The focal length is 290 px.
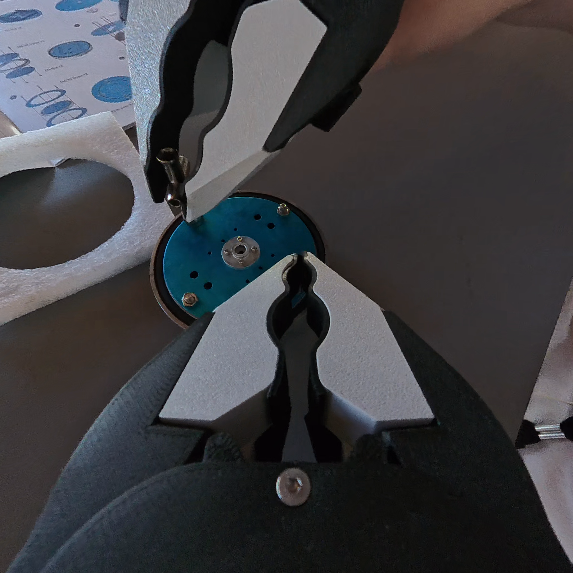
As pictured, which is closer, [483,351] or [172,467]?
[172,467]

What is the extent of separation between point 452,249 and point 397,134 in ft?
0.378

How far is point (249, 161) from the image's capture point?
4.47 inches

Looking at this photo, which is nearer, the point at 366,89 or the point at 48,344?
the point at 48,344

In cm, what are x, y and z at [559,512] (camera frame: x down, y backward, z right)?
(12.1, -14.7, 14.7)

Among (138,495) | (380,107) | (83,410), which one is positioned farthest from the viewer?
(380,107)

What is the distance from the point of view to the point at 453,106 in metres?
0.255

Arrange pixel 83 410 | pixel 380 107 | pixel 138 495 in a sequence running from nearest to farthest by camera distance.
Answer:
pixel 138 495 → pixel 83 410 → pixel 380 107

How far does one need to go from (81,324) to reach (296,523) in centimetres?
16.7

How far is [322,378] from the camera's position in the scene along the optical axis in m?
0.073

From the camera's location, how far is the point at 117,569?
0.142ft

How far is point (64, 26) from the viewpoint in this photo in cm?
30.6

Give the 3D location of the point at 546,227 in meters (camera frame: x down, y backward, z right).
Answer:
(-0.042, -0.196, 0.187)

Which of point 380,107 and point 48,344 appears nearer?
point 48,344

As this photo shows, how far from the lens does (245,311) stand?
0.320 feet

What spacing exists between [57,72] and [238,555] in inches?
14.79

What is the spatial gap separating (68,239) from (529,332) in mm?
288

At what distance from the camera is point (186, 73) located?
0.372 ft

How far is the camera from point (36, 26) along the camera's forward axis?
305 millimetres

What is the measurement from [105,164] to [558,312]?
313 mm

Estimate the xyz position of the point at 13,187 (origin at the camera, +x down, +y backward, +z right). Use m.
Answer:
(-0.068, -0.212, -0.187)

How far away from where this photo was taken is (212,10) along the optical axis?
9.8cm

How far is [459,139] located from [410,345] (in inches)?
9.33
